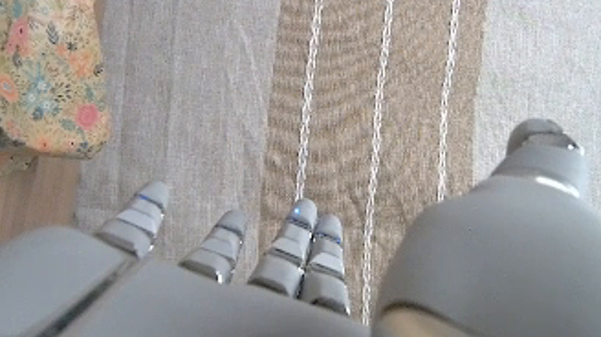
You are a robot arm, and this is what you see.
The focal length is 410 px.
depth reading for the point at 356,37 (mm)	610
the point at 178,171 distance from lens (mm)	565
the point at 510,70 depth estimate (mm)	646
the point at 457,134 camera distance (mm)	627
